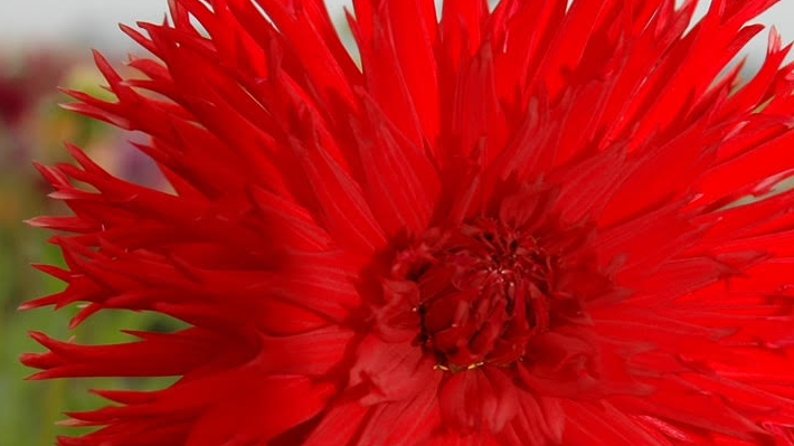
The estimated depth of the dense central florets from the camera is 348 mm.
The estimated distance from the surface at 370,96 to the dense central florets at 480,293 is 41 mm.
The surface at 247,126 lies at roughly 334 mm from the camera.
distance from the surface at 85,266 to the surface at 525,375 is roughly 79 mm
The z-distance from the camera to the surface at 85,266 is 342 mm.
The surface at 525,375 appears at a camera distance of 348 mm.
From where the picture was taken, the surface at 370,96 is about 334 mm away.
